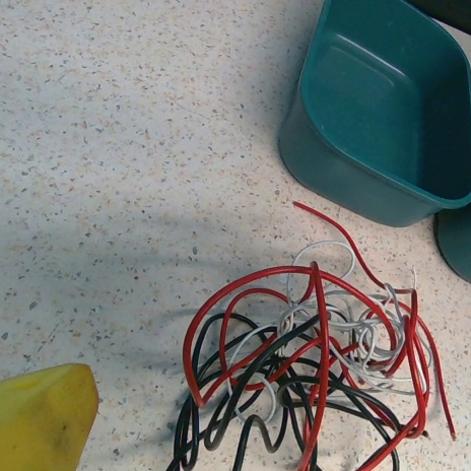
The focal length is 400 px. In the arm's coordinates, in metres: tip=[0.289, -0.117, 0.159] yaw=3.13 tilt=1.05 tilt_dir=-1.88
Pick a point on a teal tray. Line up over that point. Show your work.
Teal tray: at (377, 136)
Spot straight below the gripper: (168, 426)
Offset right in the image ≈ 0.161 m
Offset up in the image ≈ 0.265 m
Image right, in the arm's axes = (cos(yaw), sin(yaw)) = (cos(3.13), sin(3.13)) = (-1.000, 0.012)
Image up, in the arm's axes = (-sin(yaw), cos(yaw)) = (-0.012, -1.000)
Move = offset right × image right + offset up × image up = 0.161 × (-1.000, 0.012) + 0.265 × (-0.012, -1.000) = (-0.164, -0.263) m
Target = tip + move = (0.289, -0.117) + (-0.164, -0.263) = (0.125, -0.380) m
Distance to move = √((-0.164)² + (-0.263)²) = 0.310 m
Lined up before moving (within 0.02 m)? 0.310 ≥ 0.02, so no
